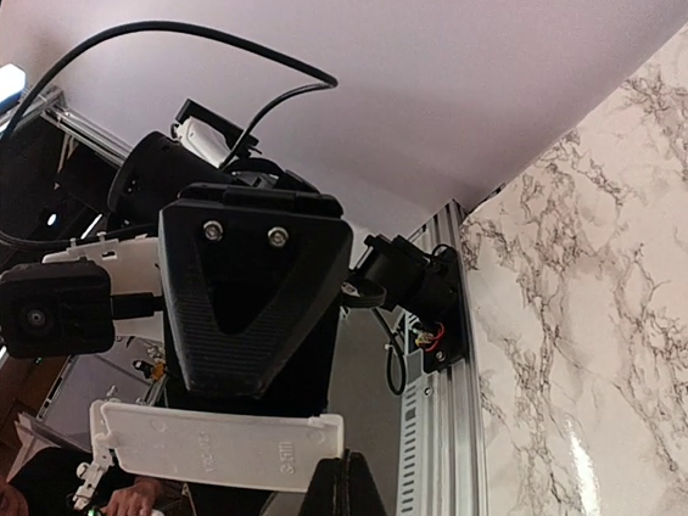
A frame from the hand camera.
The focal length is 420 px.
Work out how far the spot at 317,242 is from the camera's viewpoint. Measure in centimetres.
That's 13.1 centimetres.
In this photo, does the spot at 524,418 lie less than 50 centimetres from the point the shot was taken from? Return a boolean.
True
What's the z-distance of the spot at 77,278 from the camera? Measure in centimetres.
It's about 13.8 centimetres away.
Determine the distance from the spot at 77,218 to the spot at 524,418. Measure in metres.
I'd say 4.857 metres.
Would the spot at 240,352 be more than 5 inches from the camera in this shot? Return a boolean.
False
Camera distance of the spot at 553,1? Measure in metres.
About 0.455 metres.
